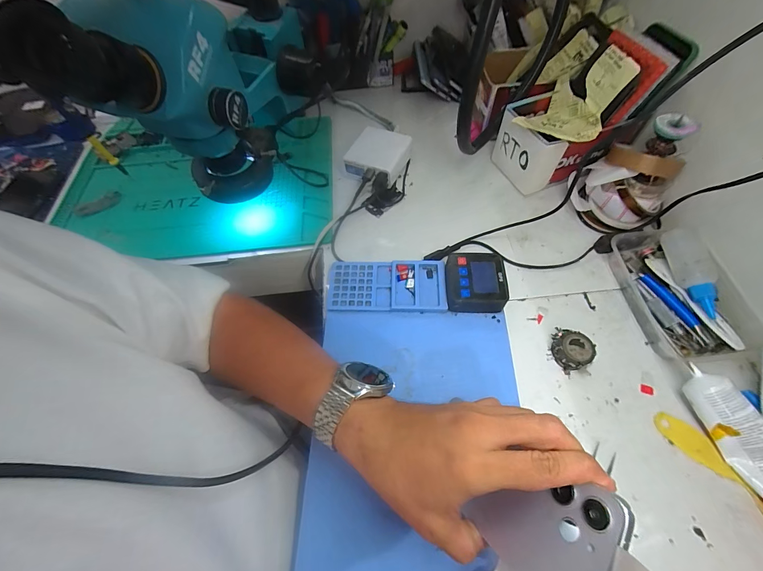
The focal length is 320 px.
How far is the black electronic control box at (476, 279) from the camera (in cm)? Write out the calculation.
Endpoints: (445, 283), (507, 283)
Real size ≈ 7.8 cm
Size in pixels = 507 − 445 = 62 px
Depth = focal length × real size ÷ size in pixels = 320 × 7.8 ÷ 62 = 40.3 cm
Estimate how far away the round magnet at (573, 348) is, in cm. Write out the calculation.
Endpoints: (550, 351), (596, 351)
Real size ≈ 5.3 cm
Size in pixels = 596 − 550 = 46 px
Depth = focal length × real size ÷ size in pixels = 320 × 5.3 ÷ 46 = 36.9 cm
